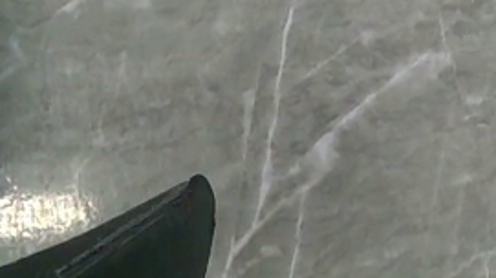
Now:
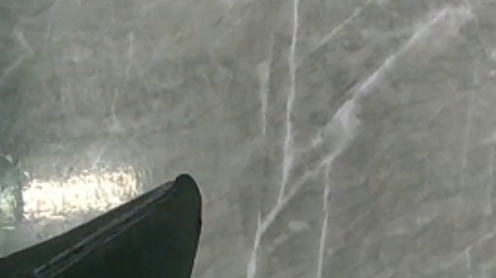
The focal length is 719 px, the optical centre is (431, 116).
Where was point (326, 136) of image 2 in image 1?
[304, 165]
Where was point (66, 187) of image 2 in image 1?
[46, 195]
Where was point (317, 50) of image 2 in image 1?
[302, 82]
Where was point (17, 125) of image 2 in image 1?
[4, 131]
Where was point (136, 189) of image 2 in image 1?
[116, 201]
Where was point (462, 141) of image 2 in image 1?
[433, 181]
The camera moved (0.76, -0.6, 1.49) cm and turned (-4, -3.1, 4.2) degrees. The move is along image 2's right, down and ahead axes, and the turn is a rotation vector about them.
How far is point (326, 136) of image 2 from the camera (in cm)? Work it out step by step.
Match in image 1: (304, 165)
Lens distortion: small
Corrected for the turn = (304, 165) rotated by (4, 3.1, -4.2) degrees = (346, 122)
Shift in x = 346 - 326 = 20 px
Pixels from centre = 346 - 431 = -85 px
Depth = (focal length * move right - pixels from centre * move ahead) / shift = (719 * 0.76 - (-85) * 1.49) / 20 = (546.44 - (-126.65)) / 20 = 673.09 / 20 = 33.7 cm
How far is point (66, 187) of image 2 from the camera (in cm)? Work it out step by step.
Match in image 1: (46, 195)
Lens distortion: small
Corrected for the turn = (46, 195) rotated by (4, 3.1, -4.2) degrees = (102, 169)
Shift in x = 102 - 66 = 36 px
Pixels from centre = 102 - 431 = -329 px
Depth = (focal length * move right - pixels from centre * move ahead) / shift = (719 * 0.76 - (-329) * 1.49) / 36 = (546.44 - (-490.21)) / 36 = 1036.65 / 36 = 28.8 cm
